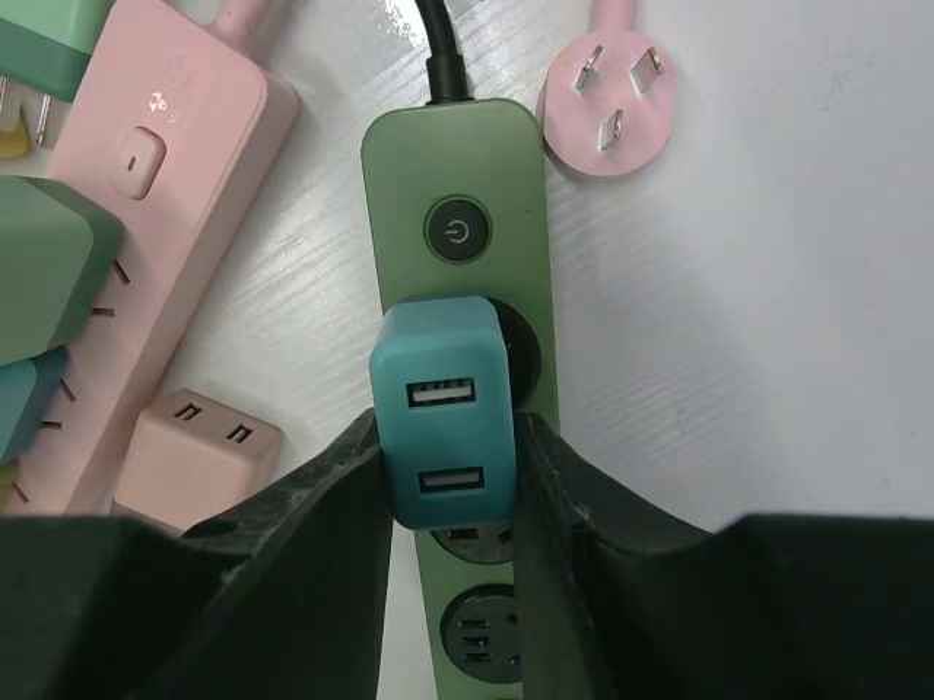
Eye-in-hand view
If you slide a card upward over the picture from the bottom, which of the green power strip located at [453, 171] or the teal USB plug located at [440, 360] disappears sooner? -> the teal USB plug
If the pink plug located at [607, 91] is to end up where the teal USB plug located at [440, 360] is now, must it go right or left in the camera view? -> left
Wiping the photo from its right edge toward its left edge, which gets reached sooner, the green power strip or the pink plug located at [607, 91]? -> the pink plug
